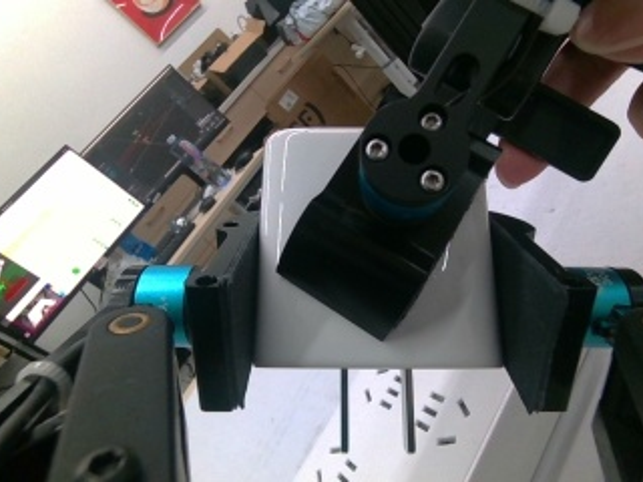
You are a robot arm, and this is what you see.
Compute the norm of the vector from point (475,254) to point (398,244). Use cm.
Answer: 1.5
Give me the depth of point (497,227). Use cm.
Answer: 8.3
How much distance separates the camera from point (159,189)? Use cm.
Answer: 173.7
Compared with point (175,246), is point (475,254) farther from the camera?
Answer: No
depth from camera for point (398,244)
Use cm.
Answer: 8.1
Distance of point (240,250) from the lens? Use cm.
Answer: 7.9
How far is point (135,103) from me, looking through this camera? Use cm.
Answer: 170.1
